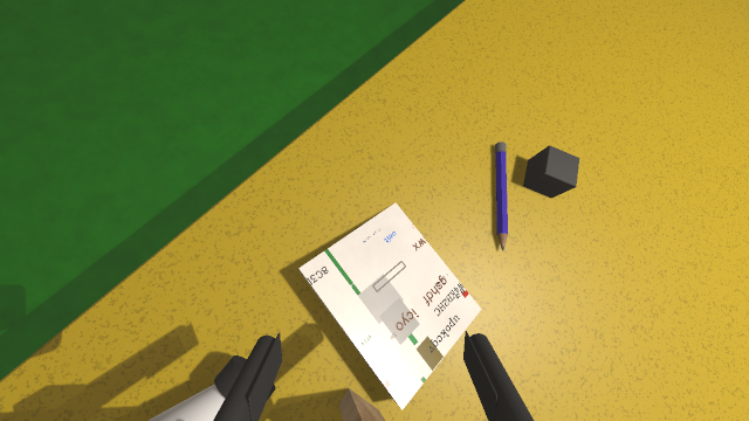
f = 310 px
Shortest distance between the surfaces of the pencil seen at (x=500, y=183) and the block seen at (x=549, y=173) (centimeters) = 1.9
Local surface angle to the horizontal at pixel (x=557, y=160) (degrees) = 0
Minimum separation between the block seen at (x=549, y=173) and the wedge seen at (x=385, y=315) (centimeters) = 10.5
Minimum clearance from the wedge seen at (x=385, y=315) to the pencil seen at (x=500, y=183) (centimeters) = 4.4
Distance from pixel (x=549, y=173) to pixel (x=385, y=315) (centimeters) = 17.3
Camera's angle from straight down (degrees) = 20
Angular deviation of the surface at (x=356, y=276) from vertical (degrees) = 75
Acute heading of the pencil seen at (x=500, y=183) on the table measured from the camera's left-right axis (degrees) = 84
